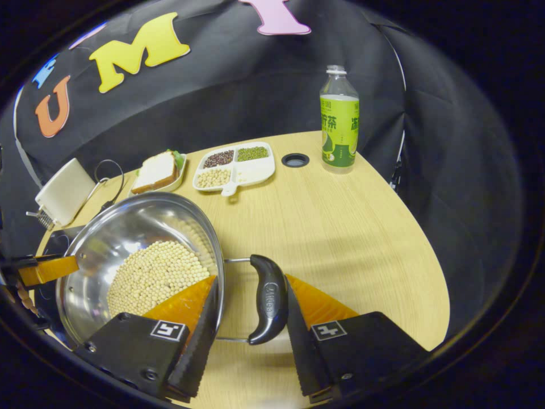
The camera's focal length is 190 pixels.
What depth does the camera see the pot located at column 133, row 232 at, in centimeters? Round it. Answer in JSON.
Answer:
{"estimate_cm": 22}
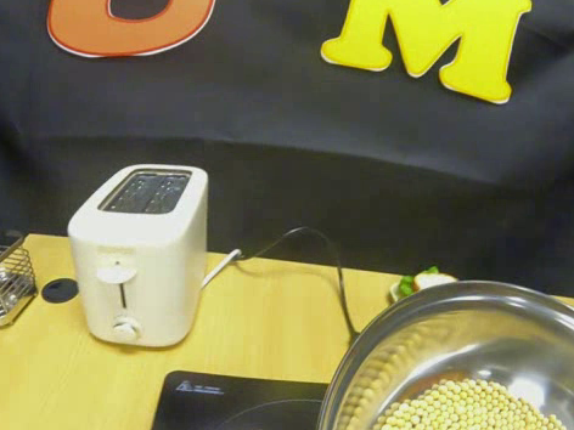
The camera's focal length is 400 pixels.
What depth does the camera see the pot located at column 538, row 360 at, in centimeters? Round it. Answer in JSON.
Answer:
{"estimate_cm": 23}
